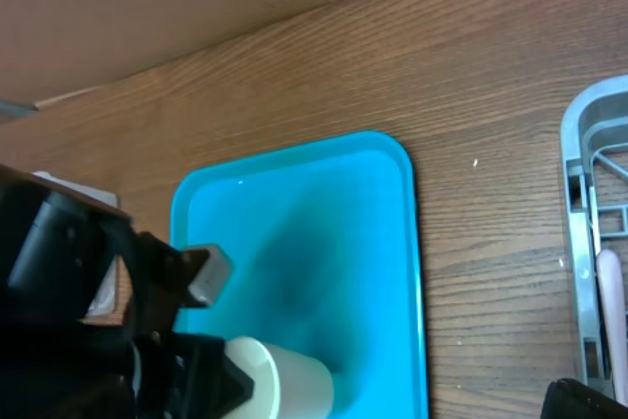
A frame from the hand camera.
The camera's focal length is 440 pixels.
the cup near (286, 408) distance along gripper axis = 15.3 cm
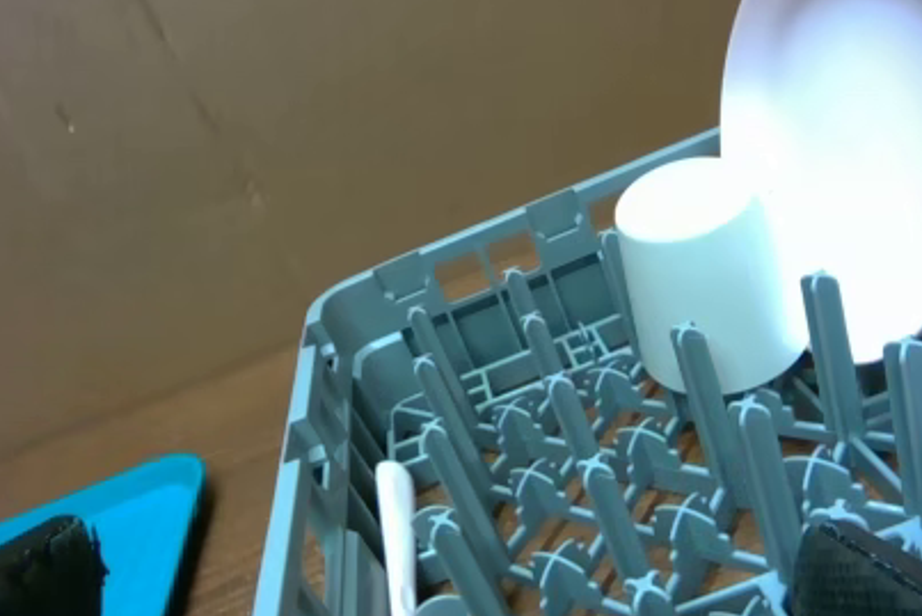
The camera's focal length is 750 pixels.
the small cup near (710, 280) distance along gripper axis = 19.8 cm
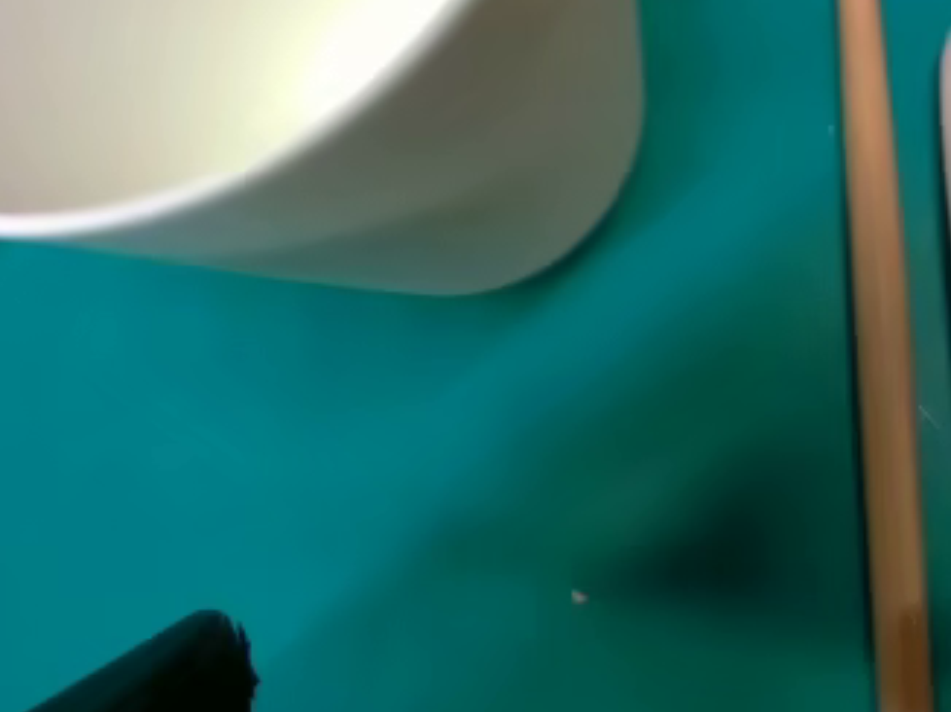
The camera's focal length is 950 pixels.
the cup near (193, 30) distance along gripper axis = 5.5 cm
